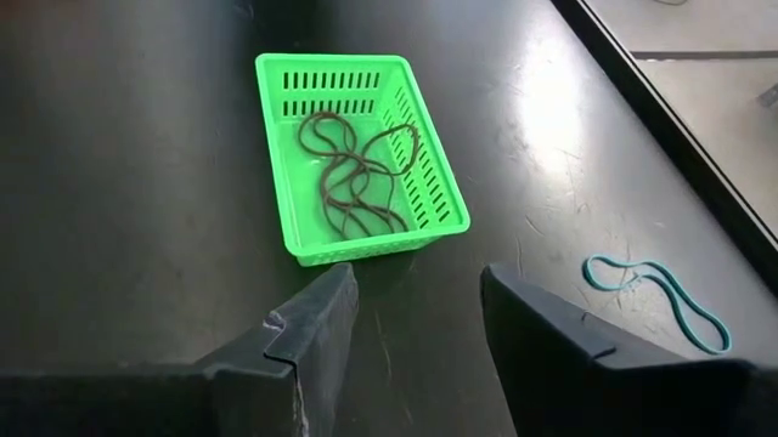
Q: lateral offset of the green basket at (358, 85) from the end effector's fingertips. (in mm) Tell me briefly. Answer: Looks like 36 millimeters to the left.
Along the approach vector, what's the offset from the TCP to the green basket? (in mm) Tell me briefly. Answer: About 234 millimeters.
